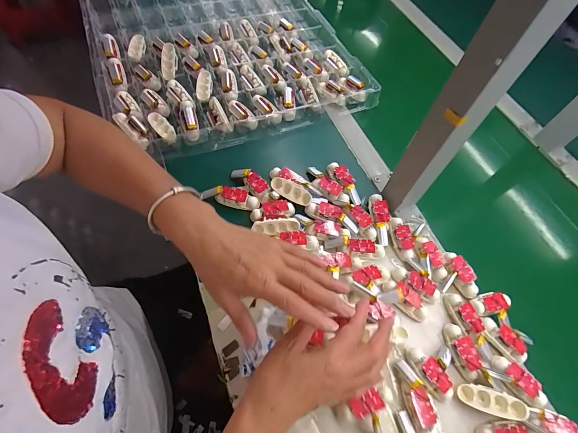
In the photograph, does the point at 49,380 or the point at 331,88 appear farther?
the point at 331,88

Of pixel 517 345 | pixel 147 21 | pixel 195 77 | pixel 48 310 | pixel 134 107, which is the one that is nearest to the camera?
pixel 48 310

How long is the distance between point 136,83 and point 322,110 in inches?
13.02

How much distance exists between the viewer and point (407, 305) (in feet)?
1.311

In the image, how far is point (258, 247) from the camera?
0.323 meters

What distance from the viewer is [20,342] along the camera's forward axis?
220 millimetres

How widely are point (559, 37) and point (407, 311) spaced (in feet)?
6.638

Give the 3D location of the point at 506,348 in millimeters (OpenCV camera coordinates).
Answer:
(265, 161, 382)

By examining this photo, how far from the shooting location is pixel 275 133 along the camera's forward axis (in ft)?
1.757

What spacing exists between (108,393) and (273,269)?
18.4cm

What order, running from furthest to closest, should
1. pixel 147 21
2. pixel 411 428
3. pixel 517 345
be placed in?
pixel 147 21
pixel 517 345
pixel 411 428

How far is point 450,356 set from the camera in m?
0.378

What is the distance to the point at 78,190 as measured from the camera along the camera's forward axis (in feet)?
3.585

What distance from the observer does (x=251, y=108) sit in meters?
0.542

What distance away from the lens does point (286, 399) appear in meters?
0.279

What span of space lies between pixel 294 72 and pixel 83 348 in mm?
535

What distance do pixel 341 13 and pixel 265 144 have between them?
112.6cm

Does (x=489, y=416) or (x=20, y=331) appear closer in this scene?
(x=20, y=331)

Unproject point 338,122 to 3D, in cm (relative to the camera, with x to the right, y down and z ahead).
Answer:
(9.2, -17.3, 57.7)

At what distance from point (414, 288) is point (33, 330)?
0.395 metres

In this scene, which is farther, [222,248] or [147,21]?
[147,21]

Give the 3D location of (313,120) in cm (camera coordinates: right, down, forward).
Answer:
(4.3, -16.9, 55.4)

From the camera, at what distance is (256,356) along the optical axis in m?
0.363
